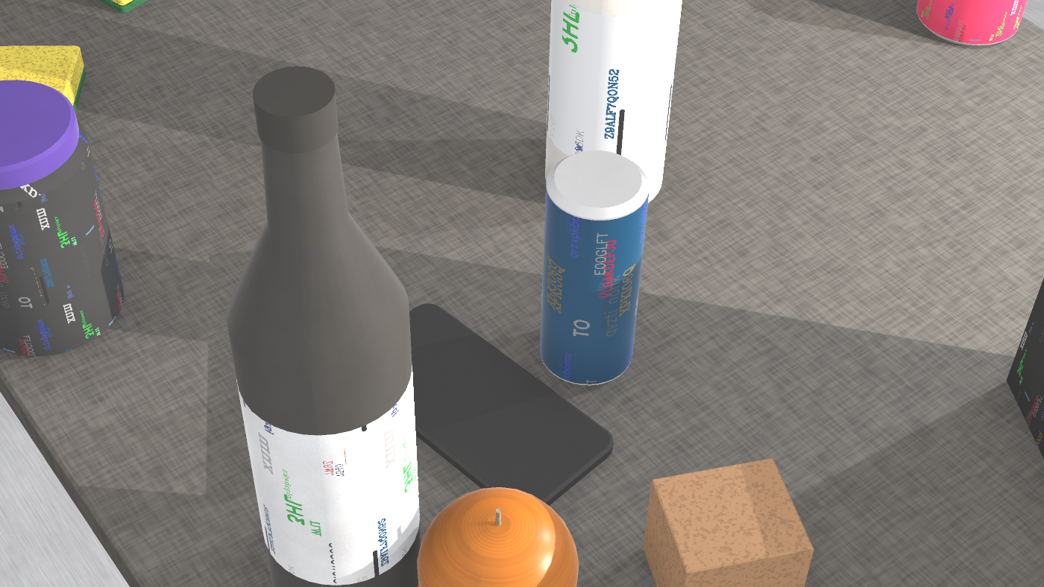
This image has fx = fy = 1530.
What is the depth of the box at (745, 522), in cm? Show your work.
True size ≈ 7.7 cm
Edges: (646, 522), (802, 522)
Apparent size = 802 − 646 = 156 px
Distance = focal length × true size / apparent size = 1530 × 7.7 / 156 = 75.5 cm
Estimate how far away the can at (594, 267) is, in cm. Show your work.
True size ≈ 5.2 cm
Edges: (543, 265), (640, 269)
Apparent size = √((640 − 543)² + (269 − 265)²) = 97 px
Distance = focal length × true size / apparent size = 1530 × 5.2 / 97 = 82.0 cm
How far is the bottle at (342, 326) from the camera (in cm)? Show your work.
True size ≈ 7.4 cm
Edges: (229, 333), (409, 323)
Apparent size = √((409 − 229)² + (333 − 323)²) = 180 px
Distance = focal length × true size / apparent size = 1530 × 7.4 / 180 = 62.9 cm
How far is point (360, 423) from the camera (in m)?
0.640
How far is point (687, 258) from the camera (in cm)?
93.5
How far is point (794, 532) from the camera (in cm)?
72.0
